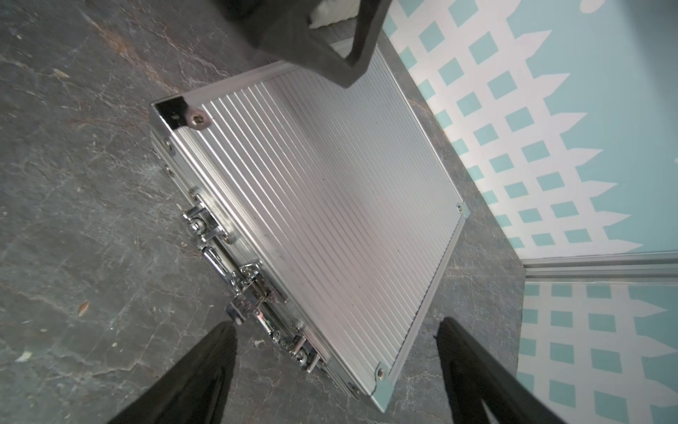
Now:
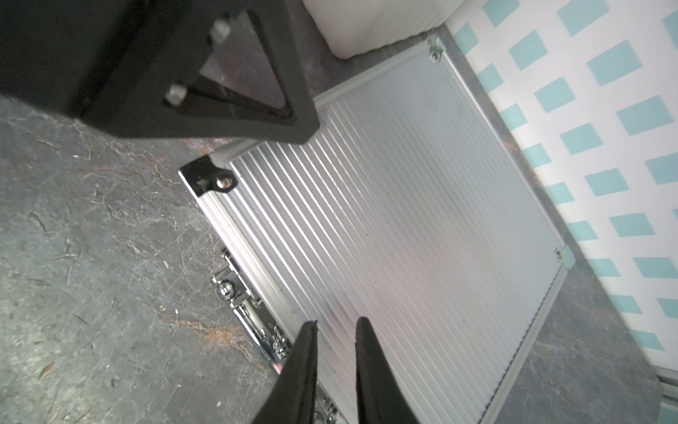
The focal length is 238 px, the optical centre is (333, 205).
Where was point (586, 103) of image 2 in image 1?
[470, 77]
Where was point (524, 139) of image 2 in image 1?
[434, 106]
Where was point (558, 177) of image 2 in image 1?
[458, 134]
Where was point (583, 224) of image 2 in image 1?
[475, 168]
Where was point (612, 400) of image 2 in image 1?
[500, 280]
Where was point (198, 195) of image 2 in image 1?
moved
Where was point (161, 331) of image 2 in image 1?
[189, 262]
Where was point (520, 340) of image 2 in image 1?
[450, 229]
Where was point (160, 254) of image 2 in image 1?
[174, 197]
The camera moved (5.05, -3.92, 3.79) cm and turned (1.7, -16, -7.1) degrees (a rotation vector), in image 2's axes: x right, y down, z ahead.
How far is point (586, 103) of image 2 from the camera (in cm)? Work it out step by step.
Same point in image 1: (470, 77)
Lens distortion: small, but non-square pixels can throw off triangulation
Depth by eye ≈ 27.5 cm
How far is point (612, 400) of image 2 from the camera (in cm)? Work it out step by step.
Same point in image 1: (500, 280)
Lens distortion: small, but non-square pixels can throw off triangulation
Depth by eye ≈ 28.0 cm
